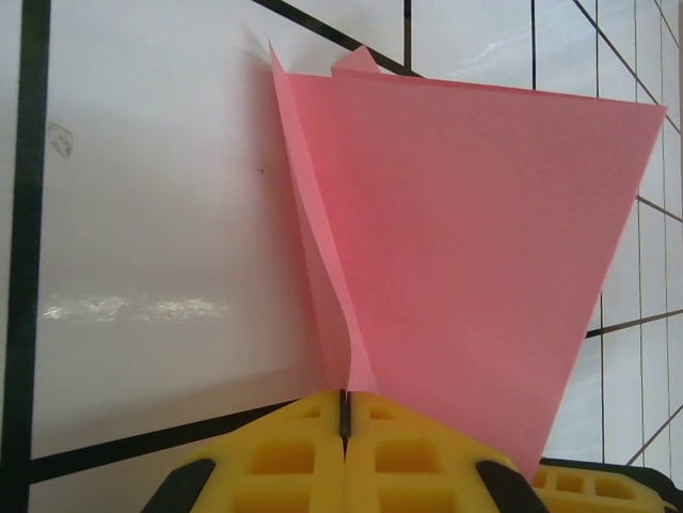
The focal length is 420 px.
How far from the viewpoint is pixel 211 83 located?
92 mm

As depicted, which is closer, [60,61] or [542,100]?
[60,61]

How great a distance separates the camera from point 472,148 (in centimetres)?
11.2

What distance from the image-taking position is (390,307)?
118 millimetres

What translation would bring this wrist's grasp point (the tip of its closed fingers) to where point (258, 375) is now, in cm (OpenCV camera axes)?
(-2.0, -0.7, 0.5)

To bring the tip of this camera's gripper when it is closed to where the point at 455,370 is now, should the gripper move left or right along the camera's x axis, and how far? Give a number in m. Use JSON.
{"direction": "right", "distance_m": 0.032}

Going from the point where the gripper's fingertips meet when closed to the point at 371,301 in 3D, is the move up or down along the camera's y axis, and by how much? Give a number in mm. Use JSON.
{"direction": "up", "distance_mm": 22}

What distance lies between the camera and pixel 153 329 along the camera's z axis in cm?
8.3

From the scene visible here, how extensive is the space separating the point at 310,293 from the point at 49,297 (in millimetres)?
57

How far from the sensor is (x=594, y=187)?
11.2 centimetres

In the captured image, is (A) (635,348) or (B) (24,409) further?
(A) (635,348)

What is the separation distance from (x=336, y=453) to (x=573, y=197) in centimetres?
9.2

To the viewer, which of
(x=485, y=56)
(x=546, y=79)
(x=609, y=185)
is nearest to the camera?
(x=609, y=185)

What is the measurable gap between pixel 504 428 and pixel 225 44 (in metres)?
0.128

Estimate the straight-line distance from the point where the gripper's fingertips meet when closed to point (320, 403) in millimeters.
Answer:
12

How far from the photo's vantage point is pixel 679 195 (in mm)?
465

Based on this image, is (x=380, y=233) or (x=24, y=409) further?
(x=380, y=233)

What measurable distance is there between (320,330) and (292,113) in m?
0.056

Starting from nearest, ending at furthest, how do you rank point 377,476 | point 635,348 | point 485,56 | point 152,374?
1. point 377,476
2. point 152,374
3. point 485,56
4. point 635,348

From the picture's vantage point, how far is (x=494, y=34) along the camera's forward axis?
0.181m

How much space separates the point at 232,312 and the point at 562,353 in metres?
0.094

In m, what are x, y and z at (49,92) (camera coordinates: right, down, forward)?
(-0.050, -0.029, 0.072)

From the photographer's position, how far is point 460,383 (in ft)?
0.400

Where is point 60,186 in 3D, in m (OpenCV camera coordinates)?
(-0.048, -0.013, 0.073)

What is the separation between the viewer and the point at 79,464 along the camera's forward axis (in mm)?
74

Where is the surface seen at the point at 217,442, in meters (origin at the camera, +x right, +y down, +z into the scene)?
(-0.020, 0.030, 0.069)

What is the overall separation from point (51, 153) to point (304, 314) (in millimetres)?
63
